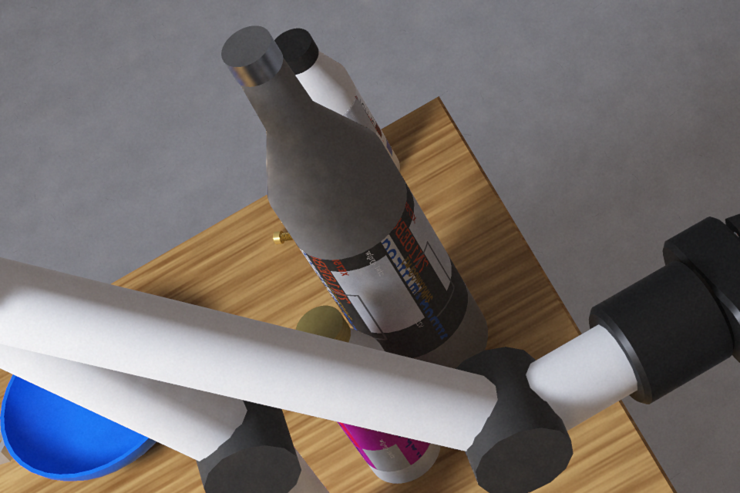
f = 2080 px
depth to the bottle near (354, 216): 1.21 metres
the bottle near (354, 216) to the point at (266, 255) dist: 0.27 metres
the point at (678, 294) depth: 1.12 metres
camera range to the point at (275, 186): 1.21 metres
straight-line distance the point at (259, 178) to the point at (724, 241): 1.57 metres
the point at (259, 178) depth: 2.67 metres
the point at (580, 73) depth from viewpoint: 2.57 metres
farther from viewpoint the point at (266, 255) vs the point at (724, 241): The point at (266, 255)
